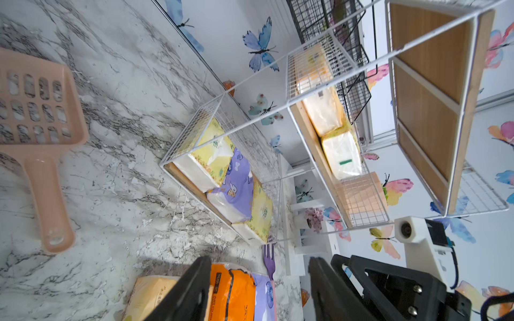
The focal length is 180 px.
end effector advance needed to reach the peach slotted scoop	144 mm
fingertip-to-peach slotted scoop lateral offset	left 238 mm
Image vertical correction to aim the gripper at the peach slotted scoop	up
